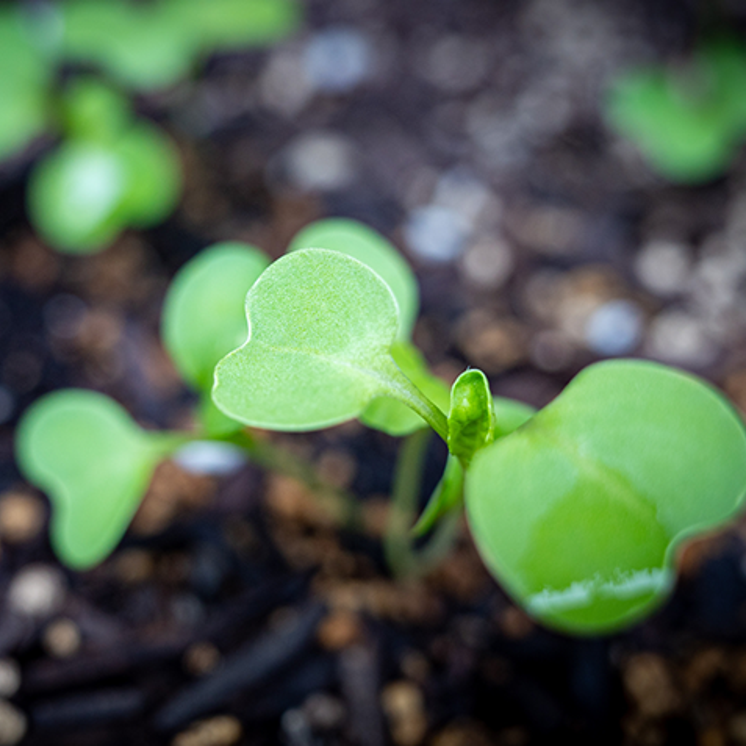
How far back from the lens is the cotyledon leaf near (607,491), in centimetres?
approx. 3.9 centimetres
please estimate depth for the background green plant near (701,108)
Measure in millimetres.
approx. 90 millimetres
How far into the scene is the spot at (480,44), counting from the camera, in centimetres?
approx. 10.1 centimetres
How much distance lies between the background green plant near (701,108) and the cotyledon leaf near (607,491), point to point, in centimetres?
approx. 7.0 centimetres
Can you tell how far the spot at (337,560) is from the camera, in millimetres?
approx. 65 millimetres
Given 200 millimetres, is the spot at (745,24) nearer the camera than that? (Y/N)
Y
